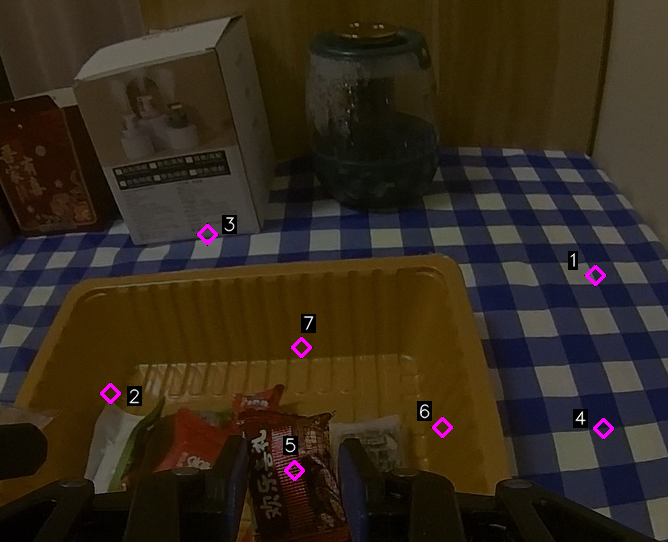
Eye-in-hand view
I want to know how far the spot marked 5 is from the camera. 131 mm
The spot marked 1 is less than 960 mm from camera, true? yes
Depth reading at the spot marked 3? 477 mm
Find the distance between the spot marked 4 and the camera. 290 mm
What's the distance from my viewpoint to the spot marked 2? 332 mm
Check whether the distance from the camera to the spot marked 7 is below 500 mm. yes
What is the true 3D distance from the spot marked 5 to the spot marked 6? 168 mm
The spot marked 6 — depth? 278 mm
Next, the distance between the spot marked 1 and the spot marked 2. 402 mm
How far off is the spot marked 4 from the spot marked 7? 214 mm
